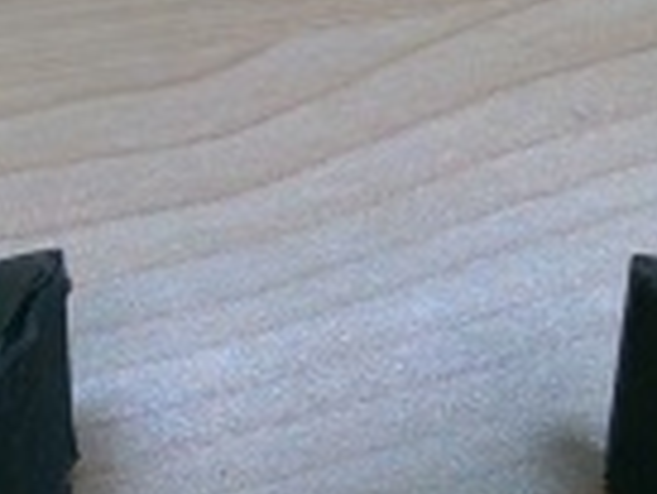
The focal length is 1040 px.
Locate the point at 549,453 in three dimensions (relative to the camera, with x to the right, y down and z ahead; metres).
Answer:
(0.023, 0.022, 0.112)

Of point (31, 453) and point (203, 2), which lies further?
point (203, 2)

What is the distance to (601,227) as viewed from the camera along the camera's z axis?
0.418 feet

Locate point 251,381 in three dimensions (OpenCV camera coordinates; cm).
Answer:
(-0.9, 1.5, 11.4)

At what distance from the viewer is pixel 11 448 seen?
7.5 centimetres

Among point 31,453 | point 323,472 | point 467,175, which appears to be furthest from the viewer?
point 467,175

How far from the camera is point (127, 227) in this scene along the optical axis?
0.12m

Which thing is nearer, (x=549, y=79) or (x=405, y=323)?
(x=405, y=323)

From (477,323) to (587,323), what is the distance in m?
0.01

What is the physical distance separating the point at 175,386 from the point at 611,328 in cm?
5.0

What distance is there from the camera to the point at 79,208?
0.406 feet

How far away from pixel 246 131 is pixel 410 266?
27mm

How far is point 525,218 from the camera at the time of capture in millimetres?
127

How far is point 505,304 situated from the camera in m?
0.12

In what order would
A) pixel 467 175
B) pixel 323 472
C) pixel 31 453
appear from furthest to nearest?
pixel 467 175 > pixel 323 472 > pixel 31 453

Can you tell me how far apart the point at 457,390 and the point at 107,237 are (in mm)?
44

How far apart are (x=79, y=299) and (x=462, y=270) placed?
0.04 metres

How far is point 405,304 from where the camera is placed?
120mm

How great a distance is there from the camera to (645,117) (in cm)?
13.7

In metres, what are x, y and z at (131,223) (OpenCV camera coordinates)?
(-0.024, -0.003, 0.123)

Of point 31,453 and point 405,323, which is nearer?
point 31,453

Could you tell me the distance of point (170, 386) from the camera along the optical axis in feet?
0.37
